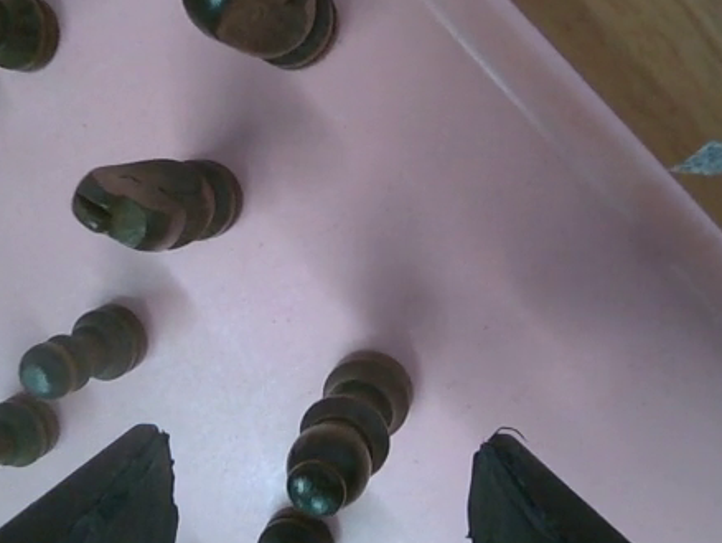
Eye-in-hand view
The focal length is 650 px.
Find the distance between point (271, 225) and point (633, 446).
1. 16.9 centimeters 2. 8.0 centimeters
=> 2
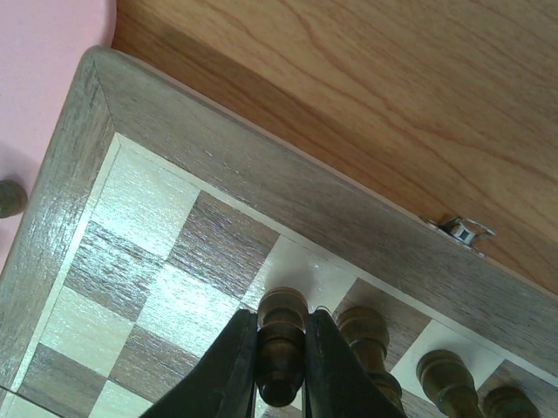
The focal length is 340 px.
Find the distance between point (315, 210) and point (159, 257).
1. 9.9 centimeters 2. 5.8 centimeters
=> 2
